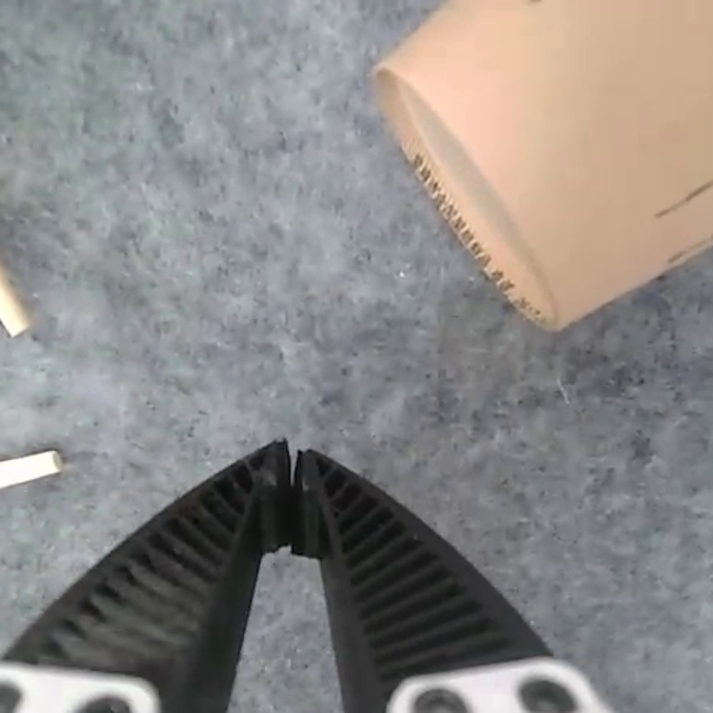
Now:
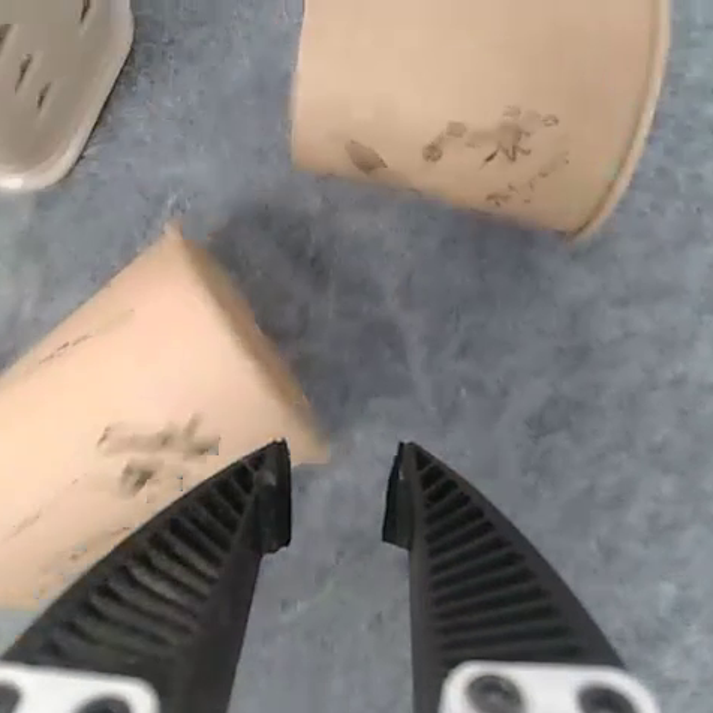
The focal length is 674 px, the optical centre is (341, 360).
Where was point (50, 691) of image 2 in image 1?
on the gripper
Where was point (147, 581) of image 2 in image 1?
on the gripper
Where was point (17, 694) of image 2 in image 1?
on the gripper
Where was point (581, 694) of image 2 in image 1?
on the gripper
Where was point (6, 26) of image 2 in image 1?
out of view
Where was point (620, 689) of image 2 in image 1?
on the gripper
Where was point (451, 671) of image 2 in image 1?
on the gripper
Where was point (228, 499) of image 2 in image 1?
on the gripper
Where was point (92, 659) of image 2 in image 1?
on the gripper
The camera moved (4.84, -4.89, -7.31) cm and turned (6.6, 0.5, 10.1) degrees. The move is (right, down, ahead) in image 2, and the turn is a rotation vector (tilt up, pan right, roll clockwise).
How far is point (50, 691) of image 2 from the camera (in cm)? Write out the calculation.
Match in image 1: it moves with the camera, so can't triangulate
Depth by eye ≈ 7.2 cm
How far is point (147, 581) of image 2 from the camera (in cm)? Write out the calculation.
Match in image 1: it moves with the camera, so can't triangulate
Depth by eye ≈ 9.2 cm
